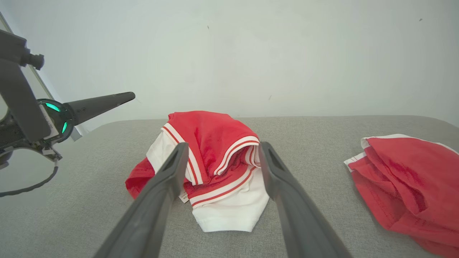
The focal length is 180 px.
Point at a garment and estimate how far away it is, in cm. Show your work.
Position in the image: (211, 136)
Edge pixels: (191, 204), (232, 118)
Apparent size = √((232 - 191)² + (204 - 118)²) = 95 px
True size ≈ 13.9 cm
Distance = focal length · true size / apparent size = 180 · 13.9 / 95 = 26.3 cm
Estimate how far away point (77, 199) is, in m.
0.309
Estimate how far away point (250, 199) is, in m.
0.237
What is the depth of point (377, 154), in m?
0.238
